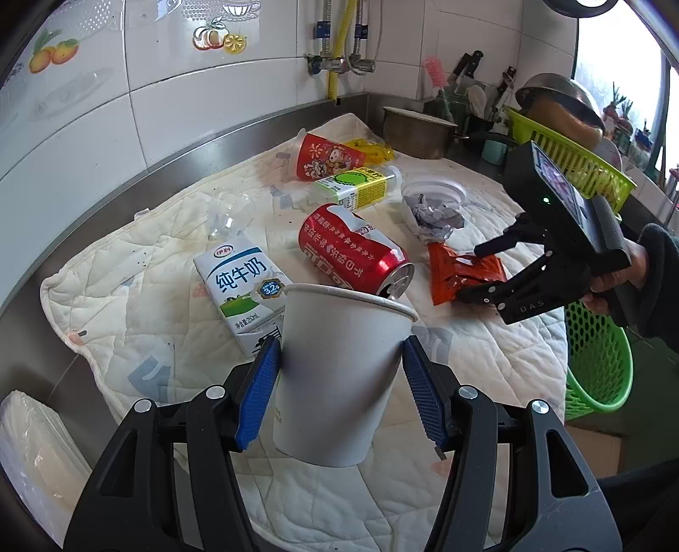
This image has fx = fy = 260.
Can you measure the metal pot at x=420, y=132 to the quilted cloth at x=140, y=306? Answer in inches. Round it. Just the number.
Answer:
23
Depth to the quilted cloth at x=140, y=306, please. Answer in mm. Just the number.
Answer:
225
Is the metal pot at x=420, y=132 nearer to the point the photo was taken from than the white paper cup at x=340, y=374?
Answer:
no
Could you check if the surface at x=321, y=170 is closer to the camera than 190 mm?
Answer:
no
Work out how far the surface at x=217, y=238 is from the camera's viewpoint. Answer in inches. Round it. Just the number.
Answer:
12
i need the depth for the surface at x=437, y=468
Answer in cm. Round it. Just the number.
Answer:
15
